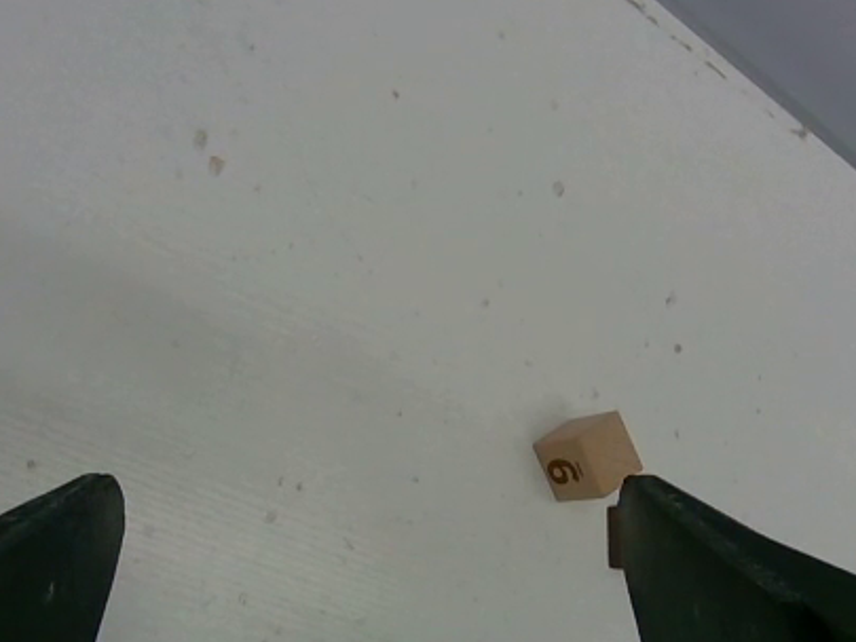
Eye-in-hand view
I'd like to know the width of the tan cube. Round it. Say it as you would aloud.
Four centimetres
